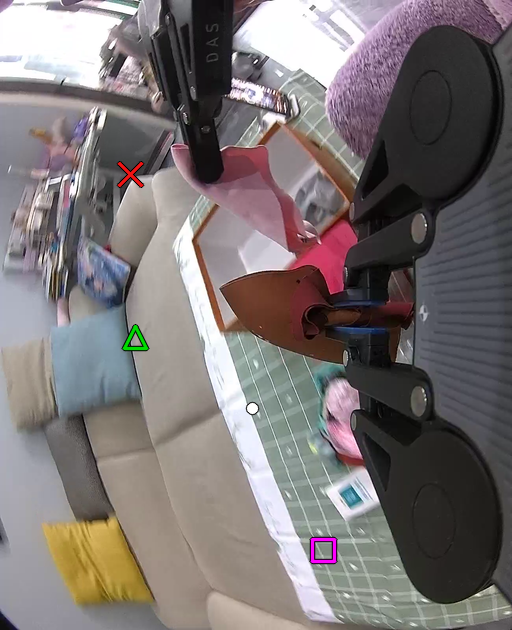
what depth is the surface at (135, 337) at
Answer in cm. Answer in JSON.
{"result_cm": 109.1}
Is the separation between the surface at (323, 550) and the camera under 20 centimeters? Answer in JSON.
{"result": false}
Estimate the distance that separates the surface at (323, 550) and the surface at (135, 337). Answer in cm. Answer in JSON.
{"result_cm": 98.1}
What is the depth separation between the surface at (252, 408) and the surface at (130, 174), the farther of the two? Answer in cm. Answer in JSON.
{"result_cm": 145.9}
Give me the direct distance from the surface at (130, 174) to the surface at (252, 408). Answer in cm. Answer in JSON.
{"result_cm": 224.2}
